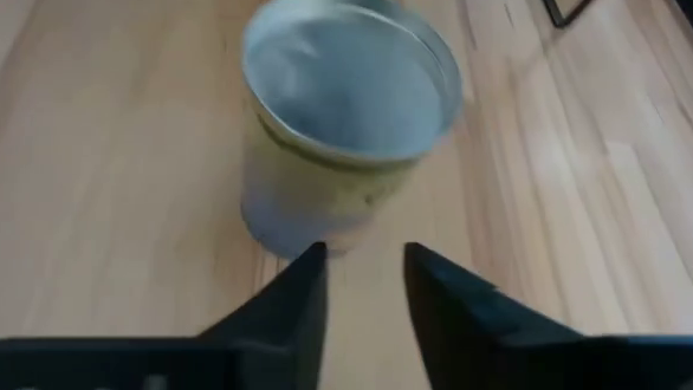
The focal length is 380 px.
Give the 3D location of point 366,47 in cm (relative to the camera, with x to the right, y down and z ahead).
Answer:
(0.6, -4.8, 12.4)

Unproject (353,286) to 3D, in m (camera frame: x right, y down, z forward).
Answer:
(0.003, 0.044, 0.185)

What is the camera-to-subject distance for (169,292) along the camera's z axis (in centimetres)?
16.5

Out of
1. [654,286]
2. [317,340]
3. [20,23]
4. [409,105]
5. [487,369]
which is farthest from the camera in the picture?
[654,286]

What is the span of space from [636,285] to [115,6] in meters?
0.352

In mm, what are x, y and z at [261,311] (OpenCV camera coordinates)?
(-15, 20, 66)

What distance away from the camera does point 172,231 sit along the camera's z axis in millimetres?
176

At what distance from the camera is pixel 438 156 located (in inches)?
9.18

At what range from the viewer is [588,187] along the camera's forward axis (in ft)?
0.825

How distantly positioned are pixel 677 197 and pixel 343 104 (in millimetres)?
276

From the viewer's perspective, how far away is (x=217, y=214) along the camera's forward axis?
185mm

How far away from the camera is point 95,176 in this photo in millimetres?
179

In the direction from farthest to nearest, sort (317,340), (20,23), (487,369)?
(20,23) → (317,340) → (487,369)

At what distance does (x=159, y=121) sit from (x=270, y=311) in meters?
0.170

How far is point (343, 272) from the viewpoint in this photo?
187 mm

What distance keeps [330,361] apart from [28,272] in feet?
0.435

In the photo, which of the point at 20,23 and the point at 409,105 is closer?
the point at 409,105

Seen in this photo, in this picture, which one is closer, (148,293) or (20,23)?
(148,293)

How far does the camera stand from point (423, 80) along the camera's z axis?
4.83 inches

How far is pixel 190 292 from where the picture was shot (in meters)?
0.167

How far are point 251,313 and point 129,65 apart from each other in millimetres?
203

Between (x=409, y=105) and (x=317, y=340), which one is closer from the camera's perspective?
(x=317, y=340)

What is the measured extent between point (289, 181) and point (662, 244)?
0.253 m
